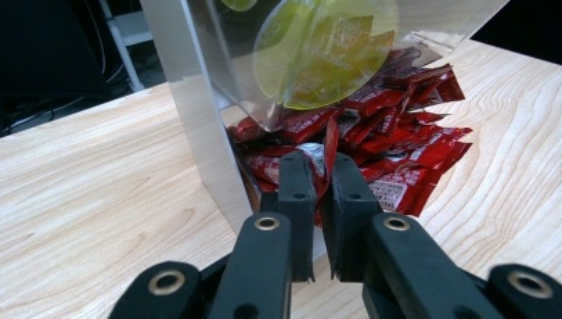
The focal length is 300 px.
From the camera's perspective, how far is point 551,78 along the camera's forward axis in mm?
390

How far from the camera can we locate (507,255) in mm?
214

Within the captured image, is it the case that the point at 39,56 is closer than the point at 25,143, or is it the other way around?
the point at 25,143

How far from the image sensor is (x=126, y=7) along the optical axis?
153.2cm

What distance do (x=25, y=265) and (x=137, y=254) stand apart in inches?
3.32

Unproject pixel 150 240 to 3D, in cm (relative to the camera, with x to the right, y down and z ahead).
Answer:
(-10.4, 6.4, 23.9)

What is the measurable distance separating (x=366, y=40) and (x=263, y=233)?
8.0cm

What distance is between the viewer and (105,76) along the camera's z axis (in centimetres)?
154.5

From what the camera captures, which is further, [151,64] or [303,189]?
[151,64]

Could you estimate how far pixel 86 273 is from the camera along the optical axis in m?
0.221

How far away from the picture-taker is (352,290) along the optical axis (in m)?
0.202

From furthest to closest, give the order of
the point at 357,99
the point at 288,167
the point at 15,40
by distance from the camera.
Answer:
the point at 15,40
the point at 357,99
the point at 288,167

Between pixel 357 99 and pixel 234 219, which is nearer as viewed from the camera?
pixel 357 99

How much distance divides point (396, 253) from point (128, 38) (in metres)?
1.718

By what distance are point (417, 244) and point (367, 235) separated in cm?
1.4

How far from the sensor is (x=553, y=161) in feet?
0.917

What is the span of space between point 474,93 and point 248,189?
0.345 metres

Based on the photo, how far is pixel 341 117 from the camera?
5.52 inches

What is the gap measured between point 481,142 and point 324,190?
284mm

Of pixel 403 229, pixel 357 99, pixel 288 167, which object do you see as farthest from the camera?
pixel 357 99

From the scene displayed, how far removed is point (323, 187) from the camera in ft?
0.320

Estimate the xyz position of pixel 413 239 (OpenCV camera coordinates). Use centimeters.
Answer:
(2.9, 1.8, 6.6)

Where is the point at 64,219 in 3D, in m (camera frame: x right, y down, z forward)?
(-0.186, 0.052, 0.258)
